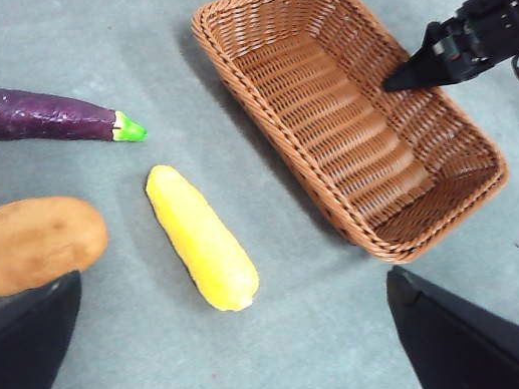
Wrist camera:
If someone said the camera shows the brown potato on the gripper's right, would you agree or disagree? disagree
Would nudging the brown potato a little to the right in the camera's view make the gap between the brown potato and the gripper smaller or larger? smaller
